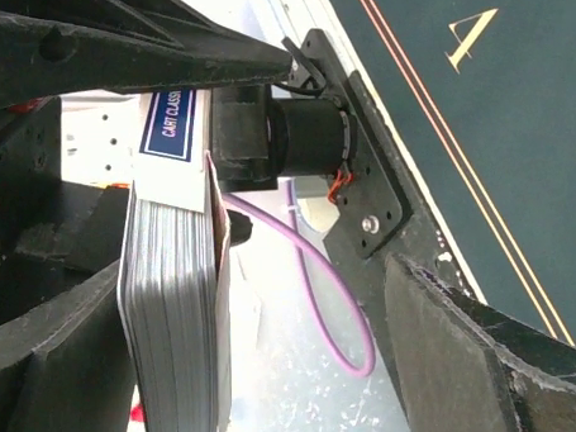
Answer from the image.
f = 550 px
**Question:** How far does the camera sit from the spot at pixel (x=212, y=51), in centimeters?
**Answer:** 16.0

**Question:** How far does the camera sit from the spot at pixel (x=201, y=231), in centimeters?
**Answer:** 10.8

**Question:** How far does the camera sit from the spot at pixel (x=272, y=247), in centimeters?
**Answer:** 59.1

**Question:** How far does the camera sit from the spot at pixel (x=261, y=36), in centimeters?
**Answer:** 58.4

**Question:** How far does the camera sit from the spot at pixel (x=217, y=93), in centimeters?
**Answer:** 36.9

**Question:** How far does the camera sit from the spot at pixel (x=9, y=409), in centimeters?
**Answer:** 6.4

